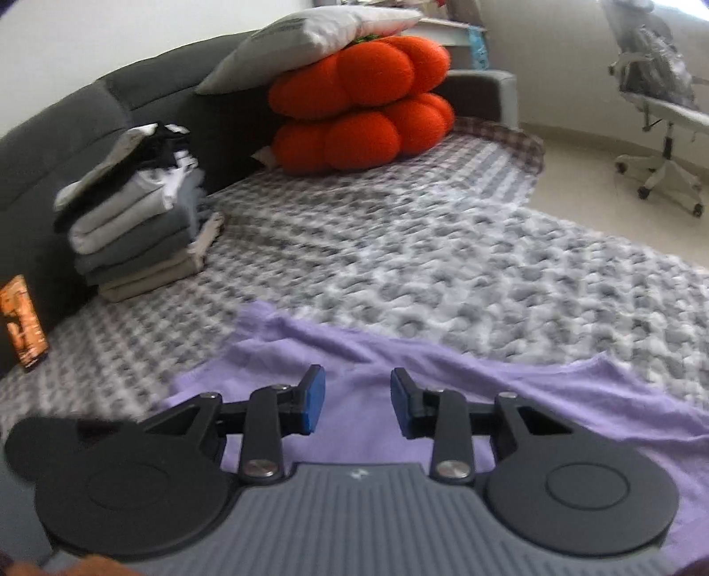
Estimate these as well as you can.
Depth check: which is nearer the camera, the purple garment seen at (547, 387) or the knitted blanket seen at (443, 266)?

purple garment

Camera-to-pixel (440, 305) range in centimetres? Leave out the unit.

24.6

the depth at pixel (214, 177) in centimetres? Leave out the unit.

65.3

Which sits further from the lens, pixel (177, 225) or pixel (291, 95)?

pixel (291, 95)

